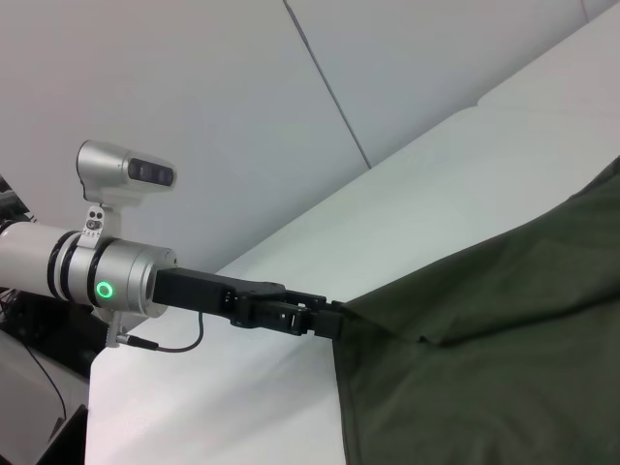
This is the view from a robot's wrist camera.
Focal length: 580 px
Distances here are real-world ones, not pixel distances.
[request] How far is the point at (316, 227) to the point at (366, 323)? Round it.
[reply] The real-world distance between the point at (316, 227) and the point at (366, 323) is approximately 27cm.
[request] Tell me which of the point at (316, 227) and the point at (366, 323) sits nearer to the lens.
[reply] In the depth comparison of the point at (316, 227) and the point at (366, 323), the closer one is the point at (366, 323).
[request] Give me the depth of the point at (509, 316). Round it.
[reply] The point at (509, 316) has a depth from the camera of 39cm.
[request] From the camera, how far is the point at (69, 145)? Round it.
[reply] The camera is separated from the point at (69, 145) by 70cm.
[request] Along the viewing direction, how far away is the point at (182, 394)? Round it.
[reply] The picture puts the point at (182, 394) at a depth of 55cm.
[request] Find the distance between the point at (556, 318) and the camera. Round it.
[reply] In camera coordinates, the point at (556, 318) has a depth of 38cm.
[request] Camera distance of the point at (7, 446)? Round it.
[reply] In camera coordinates, the point at (7, 446) has a depth of 163cm.
